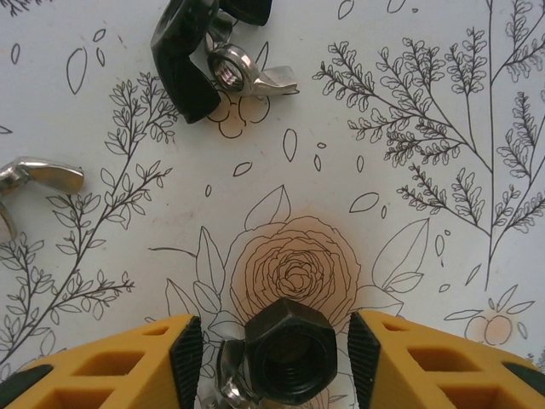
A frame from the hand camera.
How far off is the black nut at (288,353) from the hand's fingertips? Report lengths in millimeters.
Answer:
10 mm
